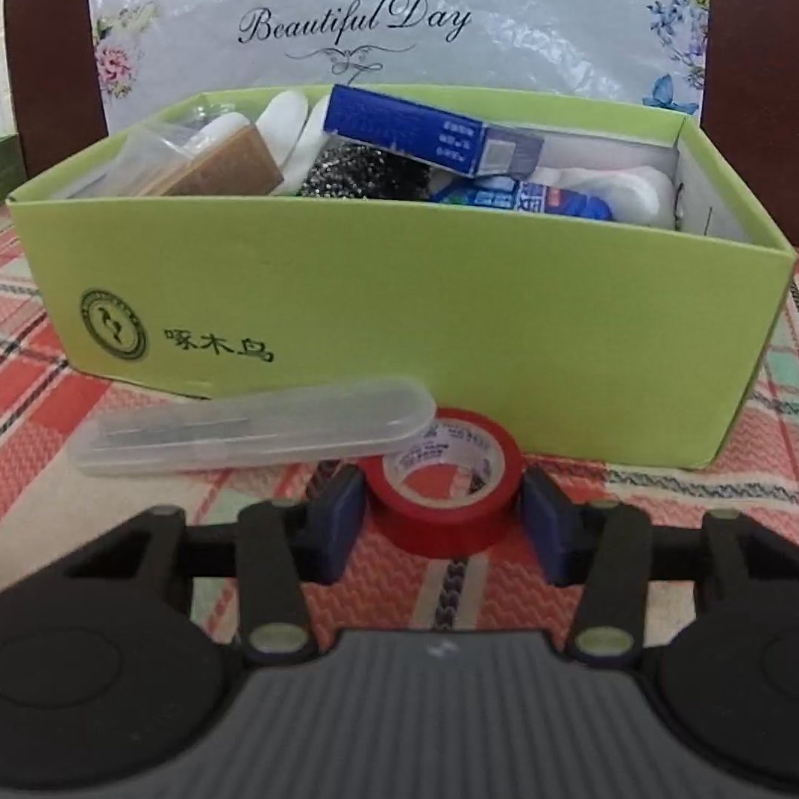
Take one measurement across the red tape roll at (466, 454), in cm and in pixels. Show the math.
Actual size ≈ 4.6 cm
Opposite edges: (383, 532), (516, 443)
Size in the image = √((516 - 383)² + (532 - 443)²) = 160 px
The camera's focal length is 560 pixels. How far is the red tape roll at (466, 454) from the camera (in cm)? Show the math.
Depth = focal length × actual size / size in the image = 560 × 4.6 / 160 = 16.1 cm
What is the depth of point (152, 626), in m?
0.053
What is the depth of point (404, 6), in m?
0.315
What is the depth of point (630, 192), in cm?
16.8
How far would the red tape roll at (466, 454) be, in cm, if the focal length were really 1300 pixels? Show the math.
Depth = focal length × actual size / size in the image = 1300 × 4.6 / 160 = 37.4 cm
